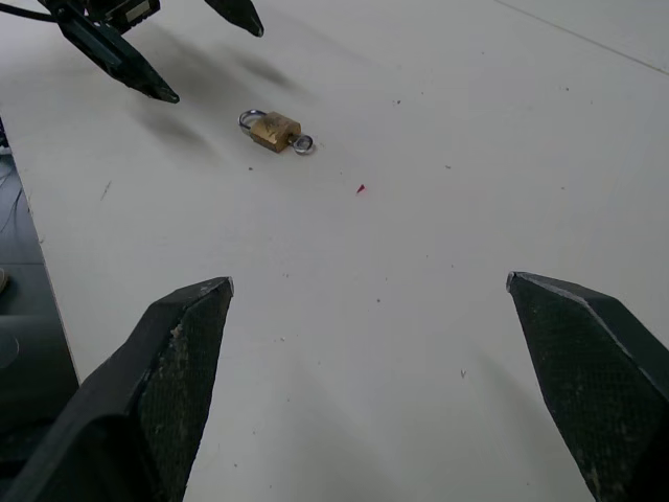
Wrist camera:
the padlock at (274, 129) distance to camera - 25 cm
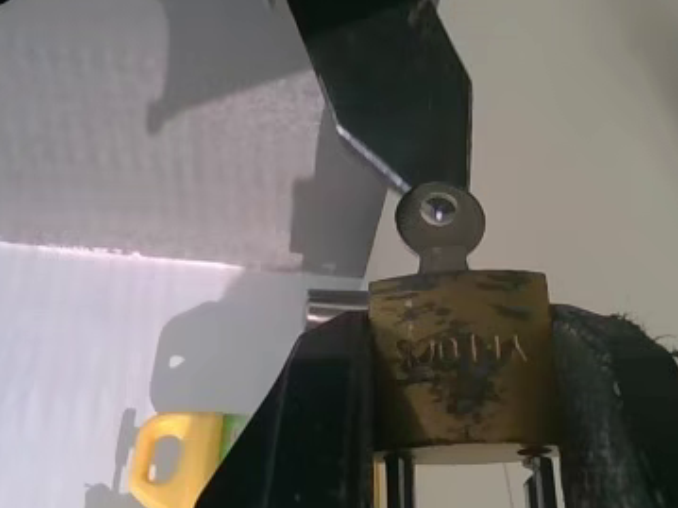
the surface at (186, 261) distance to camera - 82 cm
